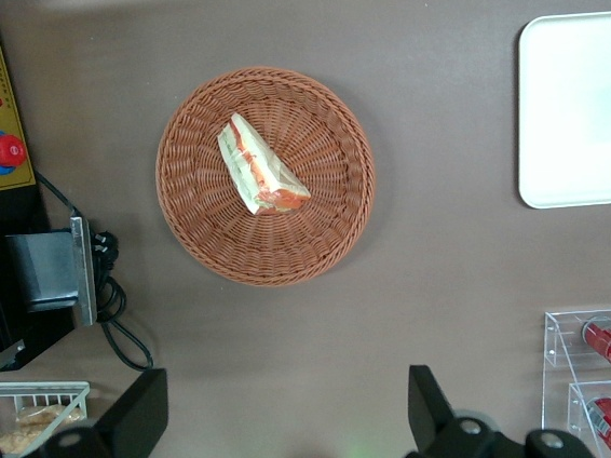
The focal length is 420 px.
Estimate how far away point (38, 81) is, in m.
0.588
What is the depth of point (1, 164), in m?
0.522
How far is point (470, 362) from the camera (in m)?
0.667
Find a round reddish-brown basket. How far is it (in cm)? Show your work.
Pixel: (300, 118)
Edge pixels: (187, 98), (343, 255)
Span in the image = √((343 − 187)² + (255 − 98)²) = 221 px
True span ≈ 29.0 cm
Depth = focal length × true span / span in the image = 420 × 29.0 / 221 = 55.1 cm
